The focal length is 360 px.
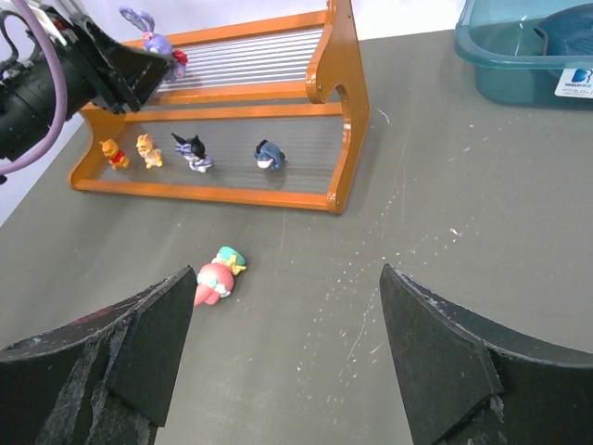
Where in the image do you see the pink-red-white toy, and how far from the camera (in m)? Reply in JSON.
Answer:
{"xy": [215, 278], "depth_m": 0.408}

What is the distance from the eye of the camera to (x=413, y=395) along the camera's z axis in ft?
0.358

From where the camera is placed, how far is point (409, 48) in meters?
0.596

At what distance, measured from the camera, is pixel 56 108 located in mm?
340

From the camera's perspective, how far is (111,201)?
1.997ft

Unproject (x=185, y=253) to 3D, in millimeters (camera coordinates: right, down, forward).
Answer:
(-150, 38, 494)

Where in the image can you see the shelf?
[335,102]

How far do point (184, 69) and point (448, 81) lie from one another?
1.215 feet

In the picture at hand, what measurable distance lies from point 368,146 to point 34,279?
547 mm

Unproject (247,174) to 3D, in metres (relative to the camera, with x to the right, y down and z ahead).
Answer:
(-0.071, -0.074, 0.534)

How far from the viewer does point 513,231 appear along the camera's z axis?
14.73 inches

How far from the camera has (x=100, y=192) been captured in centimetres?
63.4

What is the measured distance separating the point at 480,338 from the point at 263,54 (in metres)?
0.426

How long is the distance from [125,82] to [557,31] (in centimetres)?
54.1

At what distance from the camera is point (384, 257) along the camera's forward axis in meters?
0.403

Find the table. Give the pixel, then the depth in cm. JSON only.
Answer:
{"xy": [417, 232], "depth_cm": 40.7}

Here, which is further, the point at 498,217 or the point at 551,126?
the point at 551,126

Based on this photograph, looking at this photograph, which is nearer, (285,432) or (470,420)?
(470,420)

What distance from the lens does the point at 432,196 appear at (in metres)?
0.427

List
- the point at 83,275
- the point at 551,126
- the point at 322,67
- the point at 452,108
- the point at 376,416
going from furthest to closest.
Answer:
the point at 83,275, the point at 452,108, the point at 551,126, the point at 322,67, the point at 376,416
